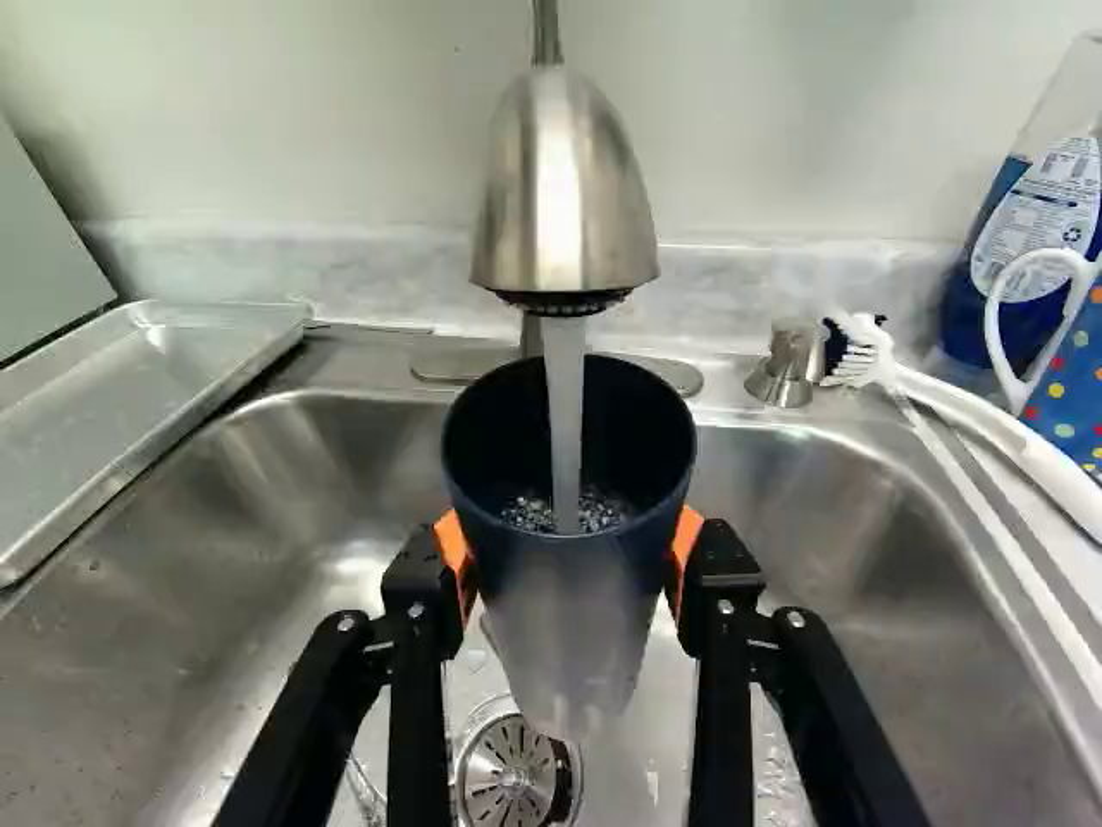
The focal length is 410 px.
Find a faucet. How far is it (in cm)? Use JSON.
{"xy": [782, 379], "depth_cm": 32.8}
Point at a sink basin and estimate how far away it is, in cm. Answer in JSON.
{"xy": [150, 645], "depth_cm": 27.9}
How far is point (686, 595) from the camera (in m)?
0.134
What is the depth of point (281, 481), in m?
0.375
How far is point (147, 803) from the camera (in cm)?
27.2
